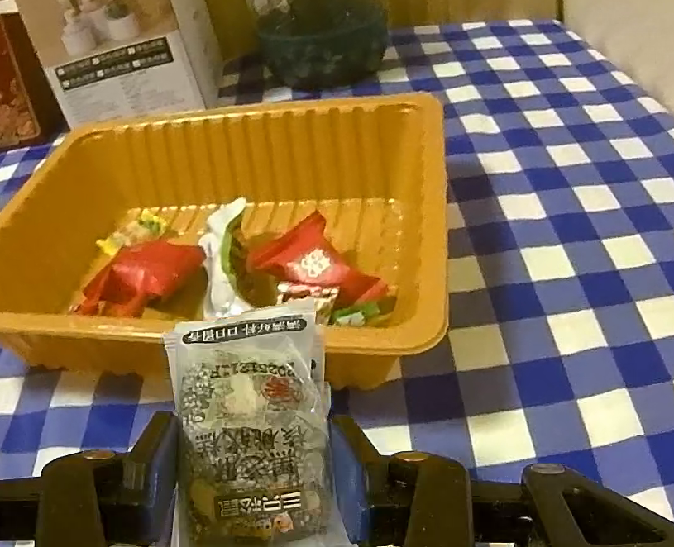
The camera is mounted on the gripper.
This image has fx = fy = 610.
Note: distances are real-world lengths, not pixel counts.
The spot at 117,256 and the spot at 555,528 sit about 339 mm from each other.
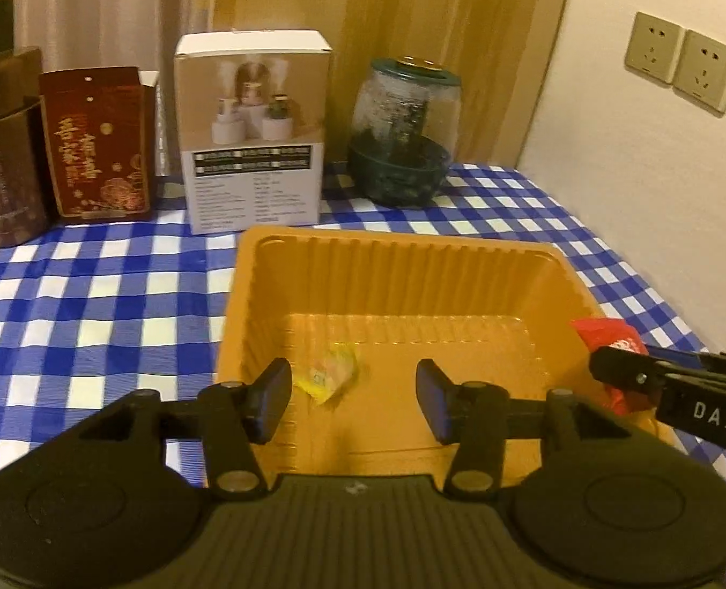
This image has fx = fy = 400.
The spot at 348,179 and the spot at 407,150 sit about 114 mm from each other.
